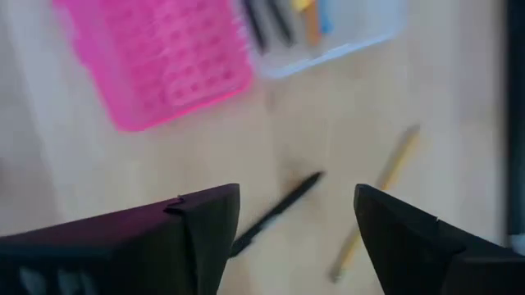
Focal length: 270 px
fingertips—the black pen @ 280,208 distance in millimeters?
171 millimeters.
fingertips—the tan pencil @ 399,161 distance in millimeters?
205 millimeters.
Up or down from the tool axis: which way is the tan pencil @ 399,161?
Down.
